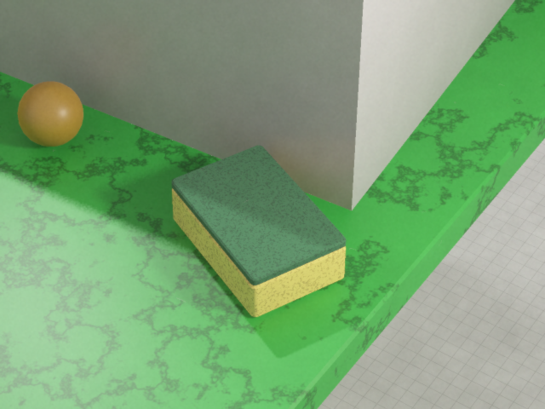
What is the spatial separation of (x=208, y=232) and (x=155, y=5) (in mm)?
147

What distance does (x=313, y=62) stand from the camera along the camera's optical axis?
916 millimetres

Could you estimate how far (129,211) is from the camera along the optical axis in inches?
38.49

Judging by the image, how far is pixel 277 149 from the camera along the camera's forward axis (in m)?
0.980

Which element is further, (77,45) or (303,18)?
(77,45)

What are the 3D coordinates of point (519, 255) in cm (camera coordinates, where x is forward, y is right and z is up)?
(198.5, 31.8, -6.5)

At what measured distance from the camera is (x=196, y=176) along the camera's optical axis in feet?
3.121

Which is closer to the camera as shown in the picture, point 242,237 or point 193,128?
point 242,237

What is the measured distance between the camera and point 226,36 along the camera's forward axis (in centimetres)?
94.0

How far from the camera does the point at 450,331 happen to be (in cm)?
189.0

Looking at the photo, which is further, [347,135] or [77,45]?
[77,45]

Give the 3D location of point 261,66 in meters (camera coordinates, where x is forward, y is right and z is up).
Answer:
(0.940, -0.007, 0.084)

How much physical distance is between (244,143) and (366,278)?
0.125 m

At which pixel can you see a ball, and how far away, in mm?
[50,113], 992 mm

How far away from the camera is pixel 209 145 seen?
3.319 ft

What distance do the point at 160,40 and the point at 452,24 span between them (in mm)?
199

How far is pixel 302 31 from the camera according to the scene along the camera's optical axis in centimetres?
90.4

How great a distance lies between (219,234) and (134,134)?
147 mm
